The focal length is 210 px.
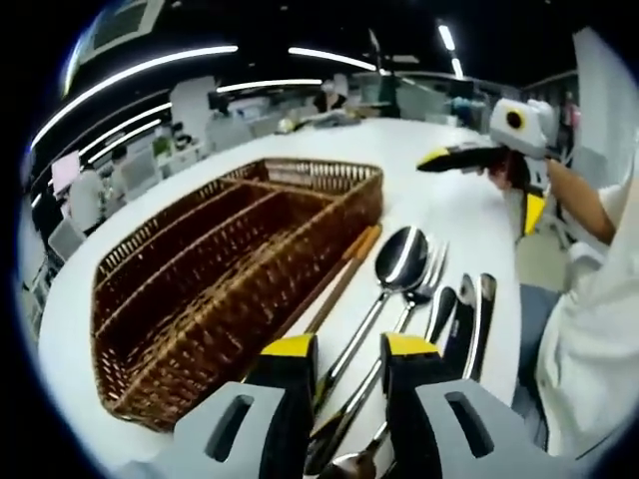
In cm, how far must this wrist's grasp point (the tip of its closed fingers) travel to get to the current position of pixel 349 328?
2.2

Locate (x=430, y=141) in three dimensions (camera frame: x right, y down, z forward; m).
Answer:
(0.335, -0.386, 0.659)

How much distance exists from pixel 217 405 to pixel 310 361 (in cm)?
4.6

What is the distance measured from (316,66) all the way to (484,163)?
4457 millimetres

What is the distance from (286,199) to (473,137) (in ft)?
3.769

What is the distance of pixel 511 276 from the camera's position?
0.157m

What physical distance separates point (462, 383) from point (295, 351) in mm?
74

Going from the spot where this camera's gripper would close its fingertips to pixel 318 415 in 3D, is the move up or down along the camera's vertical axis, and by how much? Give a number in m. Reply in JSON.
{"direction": "down", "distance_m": 0.048}

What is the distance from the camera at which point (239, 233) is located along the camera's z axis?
0.645 ft

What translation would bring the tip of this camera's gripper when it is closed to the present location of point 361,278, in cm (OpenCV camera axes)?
(2.2, -2.2, 5.5)

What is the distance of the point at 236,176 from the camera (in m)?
0.338

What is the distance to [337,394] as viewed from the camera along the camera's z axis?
104 mm

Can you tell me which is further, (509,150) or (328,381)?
(509,150)

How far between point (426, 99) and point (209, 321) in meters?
4.687

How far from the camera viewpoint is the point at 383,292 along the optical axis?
0.164 meters

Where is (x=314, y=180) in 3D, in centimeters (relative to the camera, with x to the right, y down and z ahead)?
(-4.0, -10.4, 32.0)

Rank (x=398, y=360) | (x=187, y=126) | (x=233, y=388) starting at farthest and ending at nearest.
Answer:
(x=187, y=126)
(x=398, y=360)
(x=233, y=388)

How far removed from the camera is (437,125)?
1.170 metres

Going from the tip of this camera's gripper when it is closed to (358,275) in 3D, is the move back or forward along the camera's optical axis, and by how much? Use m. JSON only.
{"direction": "forward", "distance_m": 0.058}

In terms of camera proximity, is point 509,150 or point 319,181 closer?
point 509,150

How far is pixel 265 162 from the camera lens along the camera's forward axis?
1.193ft

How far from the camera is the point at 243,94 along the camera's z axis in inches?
107.66

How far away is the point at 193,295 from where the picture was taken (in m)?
0.161

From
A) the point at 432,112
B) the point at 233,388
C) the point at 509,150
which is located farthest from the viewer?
the point at 432,112

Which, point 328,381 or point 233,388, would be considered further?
point 328,381

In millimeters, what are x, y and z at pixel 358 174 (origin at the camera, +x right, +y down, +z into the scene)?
(26, -96, 271)
